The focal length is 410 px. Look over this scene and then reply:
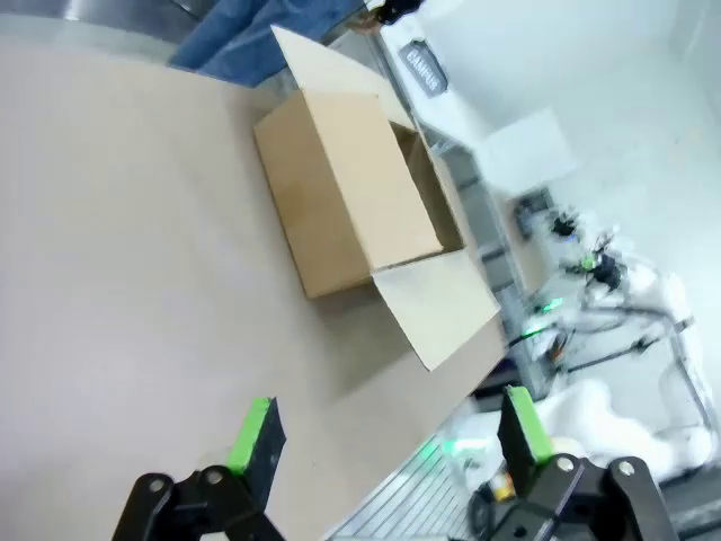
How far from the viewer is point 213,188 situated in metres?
0.44

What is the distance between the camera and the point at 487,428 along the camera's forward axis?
93.7 centimetres

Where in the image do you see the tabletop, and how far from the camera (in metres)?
(114, 283), 0.313 metres

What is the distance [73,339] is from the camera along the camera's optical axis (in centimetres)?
26.7

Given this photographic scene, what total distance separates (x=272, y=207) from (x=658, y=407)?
358.5 cm

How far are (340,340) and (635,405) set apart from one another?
11.128 feet

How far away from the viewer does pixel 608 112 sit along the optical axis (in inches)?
105.50

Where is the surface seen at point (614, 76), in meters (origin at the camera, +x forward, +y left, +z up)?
(2.584, -2.067, 1.629)

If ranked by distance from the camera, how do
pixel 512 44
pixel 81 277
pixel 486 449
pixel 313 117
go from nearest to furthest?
pixel 81 277
pixel 313 117
pixel 486 449
pixel 512 44

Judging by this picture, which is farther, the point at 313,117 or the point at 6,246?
the point at 313,117

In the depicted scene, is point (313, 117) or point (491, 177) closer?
point (313, 117)

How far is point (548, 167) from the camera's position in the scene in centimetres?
209.1

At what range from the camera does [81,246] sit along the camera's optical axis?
296 millimetres

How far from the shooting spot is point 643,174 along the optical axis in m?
2.61

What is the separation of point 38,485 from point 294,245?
1.299ft

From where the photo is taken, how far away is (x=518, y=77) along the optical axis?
97.09 inches

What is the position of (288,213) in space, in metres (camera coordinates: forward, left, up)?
(0.510, 0.090, 0.080)

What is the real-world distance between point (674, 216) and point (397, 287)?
3181 millimetres
